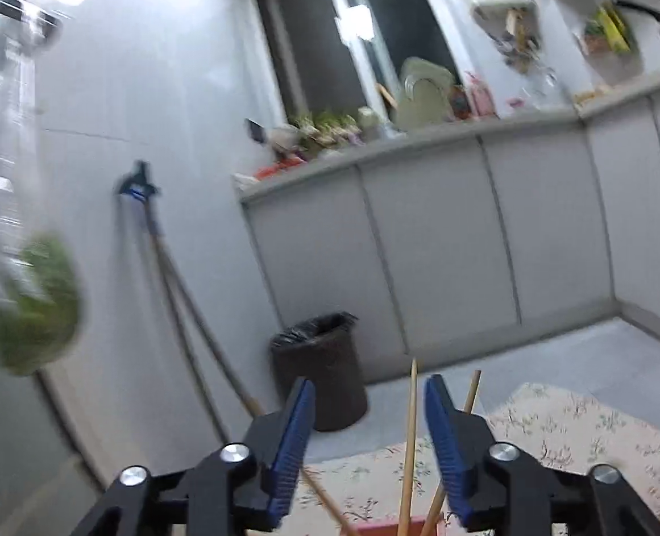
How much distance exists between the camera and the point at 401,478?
0.344 metres

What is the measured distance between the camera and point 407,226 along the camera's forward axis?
1.071 m

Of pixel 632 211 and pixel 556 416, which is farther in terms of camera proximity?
pixel 632 211

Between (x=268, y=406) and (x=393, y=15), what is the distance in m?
2.015

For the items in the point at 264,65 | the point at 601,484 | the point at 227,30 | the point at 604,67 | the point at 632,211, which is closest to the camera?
the point at 601,484

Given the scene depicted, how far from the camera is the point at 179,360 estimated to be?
646mm

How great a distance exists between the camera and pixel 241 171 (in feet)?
4.024

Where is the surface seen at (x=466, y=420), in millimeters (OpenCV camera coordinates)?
(37, 42, 85)

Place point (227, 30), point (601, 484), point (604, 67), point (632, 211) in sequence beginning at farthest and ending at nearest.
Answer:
point (227, 30), point (604, 67), point (632, 211), point (601, 484)

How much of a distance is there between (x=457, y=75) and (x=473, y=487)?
1.965 meters

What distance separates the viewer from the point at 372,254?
1105mm

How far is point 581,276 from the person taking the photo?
0.984m

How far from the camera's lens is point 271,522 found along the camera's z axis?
61 mm

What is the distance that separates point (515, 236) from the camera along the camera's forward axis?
1011mm

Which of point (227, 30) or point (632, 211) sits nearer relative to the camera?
point (632, 211)

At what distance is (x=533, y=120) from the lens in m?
0.923

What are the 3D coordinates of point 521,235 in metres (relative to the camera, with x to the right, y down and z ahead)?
(0.611, -0.116, 1.006)

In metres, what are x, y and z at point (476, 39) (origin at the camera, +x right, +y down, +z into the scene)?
(0.694, -1.189, 1.389)

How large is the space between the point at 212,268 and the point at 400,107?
1013 millimetres

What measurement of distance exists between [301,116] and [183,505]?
184.9cm

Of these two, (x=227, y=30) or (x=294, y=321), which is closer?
(x=294, y=321)

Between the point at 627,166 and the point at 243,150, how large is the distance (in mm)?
1329

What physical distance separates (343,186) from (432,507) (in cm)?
99.2
